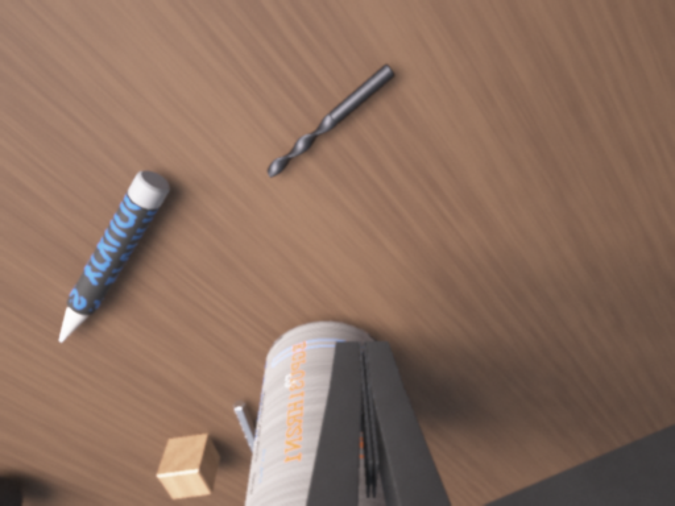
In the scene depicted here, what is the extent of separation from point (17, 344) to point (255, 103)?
185 millimetres

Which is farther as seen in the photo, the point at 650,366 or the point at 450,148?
the point at 650,366

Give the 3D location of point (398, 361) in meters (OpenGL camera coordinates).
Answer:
(0.035, -0.062, -0.243)

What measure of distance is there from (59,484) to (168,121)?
0.276 meters

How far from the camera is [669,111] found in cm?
17.3

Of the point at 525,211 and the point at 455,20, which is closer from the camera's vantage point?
the point at 455,20

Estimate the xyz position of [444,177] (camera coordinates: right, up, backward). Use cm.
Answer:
(4.7, 3.3, -18.5)

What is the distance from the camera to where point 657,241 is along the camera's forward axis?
20.6cm

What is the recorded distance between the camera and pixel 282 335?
0.735 ft

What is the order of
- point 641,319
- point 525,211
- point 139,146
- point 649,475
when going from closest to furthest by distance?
point 139,146 < point 525,211 < point 641,319 < point 649,475

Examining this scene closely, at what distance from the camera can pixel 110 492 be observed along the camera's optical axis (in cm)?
30.2

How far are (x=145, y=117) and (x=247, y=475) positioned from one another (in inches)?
9.62

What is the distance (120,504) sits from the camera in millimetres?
310

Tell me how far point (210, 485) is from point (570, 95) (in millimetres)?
282

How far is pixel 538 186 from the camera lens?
18.9cm

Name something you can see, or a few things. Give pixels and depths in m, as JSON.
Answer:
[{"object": "cube", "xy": [189, 465], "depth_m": 0.253}, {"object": "can", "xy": [298, 415], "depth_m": 0.174}, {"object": "marker", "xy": [115, 247], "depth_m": 0.183}]

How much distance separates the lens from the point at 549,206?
0.637 feet

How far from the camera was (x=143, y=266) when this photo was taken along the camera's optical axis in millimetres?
204
